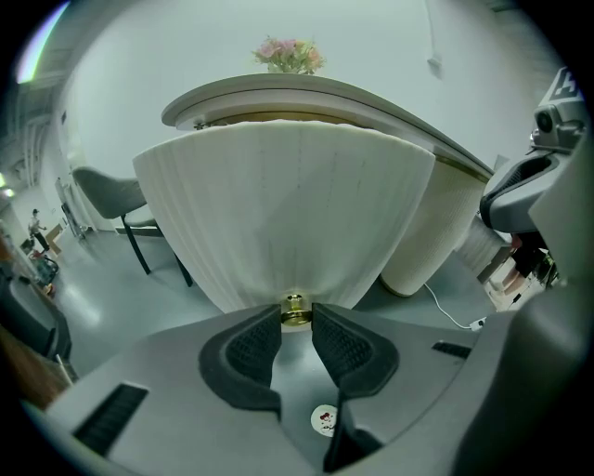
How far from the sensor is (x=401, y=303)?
2.124 ft

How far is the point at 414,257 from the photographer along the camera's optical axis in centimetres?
55.8

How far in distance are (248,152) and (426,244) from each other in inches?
29.79

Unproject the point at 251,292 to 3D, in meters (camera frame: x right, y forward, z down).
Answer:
(-0.035, 0.100, 0.044)

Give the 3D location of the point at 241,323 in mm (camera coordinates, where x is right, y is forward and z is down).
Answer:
(-29, 64, 46)

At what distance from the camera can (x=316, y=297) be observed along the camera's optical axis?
0.102 m

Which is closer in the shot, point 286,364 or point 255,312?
point 255,312

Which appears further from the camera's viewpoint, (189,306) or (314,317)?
(189,306)

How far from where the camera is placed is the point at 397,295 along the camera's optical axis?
26.48 inches

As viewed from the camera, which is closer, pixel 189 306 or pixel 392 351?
pixel 392 351

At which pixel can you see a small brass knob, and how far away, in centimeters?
[295,310], 9.6 centimeters

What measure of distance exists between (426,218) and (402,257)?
236 millimetres

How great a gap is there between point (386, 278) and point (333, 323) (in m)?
0.830

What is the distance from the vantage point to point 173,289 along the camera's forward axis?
0.707 metres

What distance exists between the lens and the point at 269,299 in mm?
100

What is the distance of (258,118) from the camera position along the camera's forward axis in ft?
0.611

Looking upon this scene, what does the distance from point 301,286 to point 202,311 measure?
2.739 ft

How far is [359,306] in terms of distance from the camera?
2.178 ft
